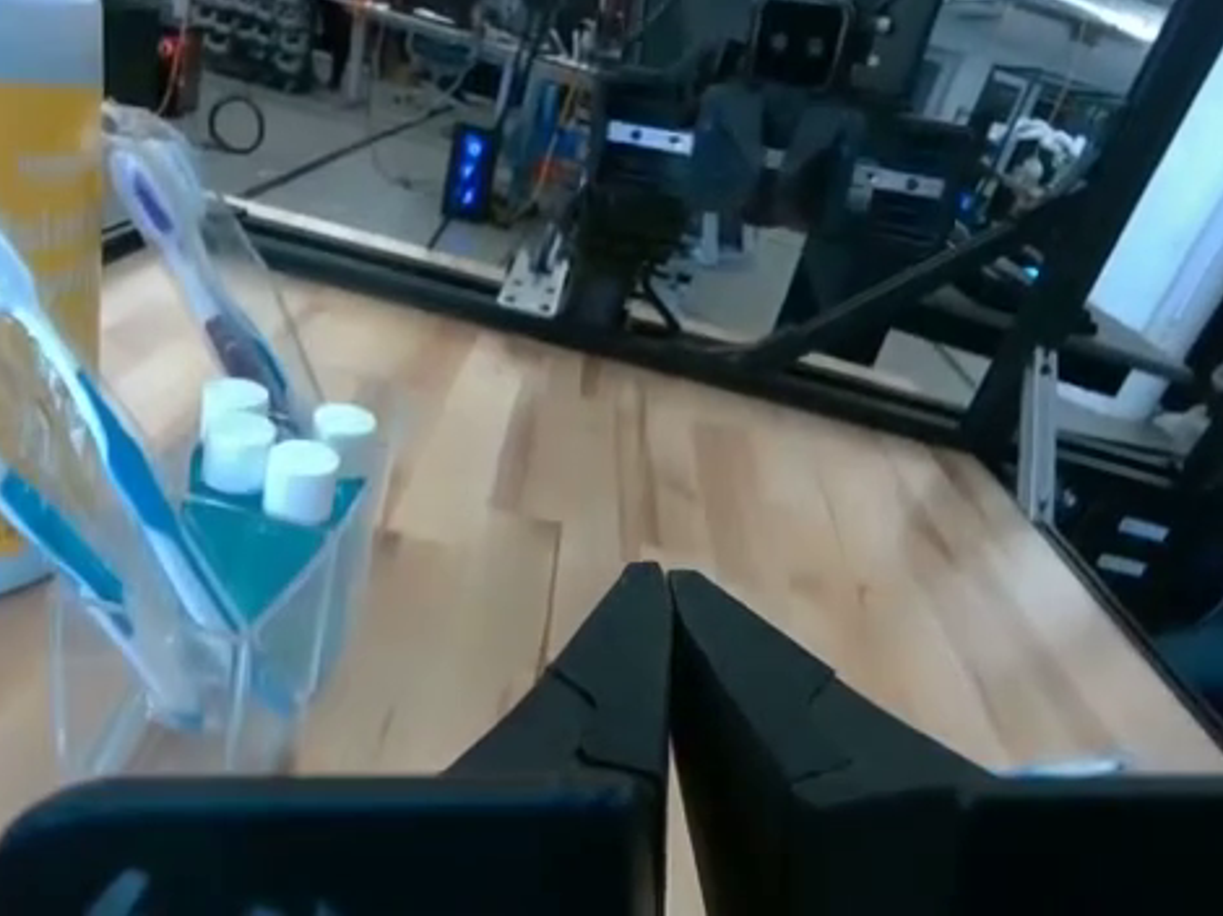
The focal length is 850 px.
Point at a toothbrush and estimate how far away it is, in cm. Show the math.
Location: (160, 191)
Endpoints: (129, 138), (302, 422)
Size in pixels = sqrt((302 - 129)^2 + (422 - 138)^2) = 333 px
True size ≈ 11.5 cm
Distance = focal length * true size / size in pixels = 850 * 11.5 / 333 = 29.4 cm
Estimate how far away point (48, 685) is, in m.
0.294
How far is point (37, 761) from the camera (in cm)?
26.9
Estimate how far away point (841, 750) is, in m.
0.061
